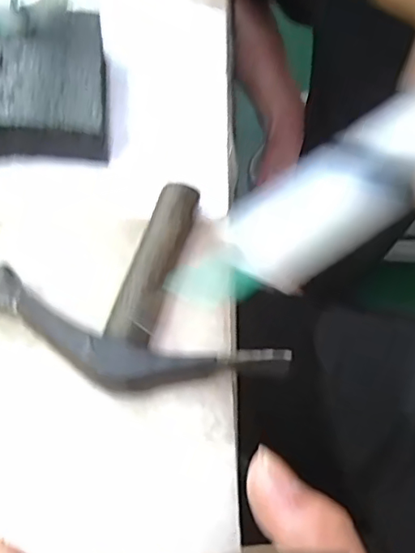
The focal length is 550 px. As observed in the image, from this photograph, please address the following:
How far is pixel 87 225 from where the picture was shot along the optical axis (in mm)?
354

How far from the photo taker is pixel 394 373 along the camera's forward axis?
0.40 metres

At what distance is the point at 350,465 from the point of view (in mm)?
403

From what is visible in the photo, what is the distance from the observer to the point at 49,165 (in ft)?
1.20

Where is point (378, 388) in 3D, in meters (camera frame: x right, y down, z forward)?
(0.132, 0.089, 0.406)

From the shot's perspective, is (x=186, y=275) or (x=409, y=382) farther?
(x=409, y=382)

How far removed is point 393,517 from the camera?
0.38m

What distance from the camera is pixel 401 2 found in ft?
1.54

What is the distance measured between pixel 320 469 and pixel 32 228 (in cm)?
27.0

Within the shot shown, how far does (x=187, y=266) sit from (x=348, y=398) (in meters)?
0.18

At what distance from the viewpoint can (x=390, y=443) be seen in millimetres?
397

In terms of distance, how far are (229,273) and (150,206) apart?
6.5cm

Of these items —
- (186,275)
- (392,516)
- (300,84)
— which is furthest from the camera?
(300,84)

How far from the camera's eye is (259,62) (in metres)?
0.93

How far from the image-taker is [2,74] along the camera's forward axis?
1.182 ft

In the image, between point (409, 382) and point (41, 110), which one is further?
point (409, 382)

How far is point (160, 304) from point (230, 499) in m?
0.11

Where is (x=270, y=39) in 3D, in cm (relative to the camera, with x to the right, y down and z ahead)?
(9.7, -34.0, 90.1)

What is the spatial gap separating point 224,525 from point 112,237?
0.18 meters

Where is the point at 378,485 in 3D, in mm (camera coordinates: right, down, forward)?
(132, 162, 392)

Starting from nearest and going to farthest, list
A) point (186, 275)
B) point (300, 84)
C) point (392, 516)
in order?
point (186, 275), point (392, 516), point (300, 84)

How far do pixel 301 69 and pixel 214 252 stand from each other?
0.62 metres
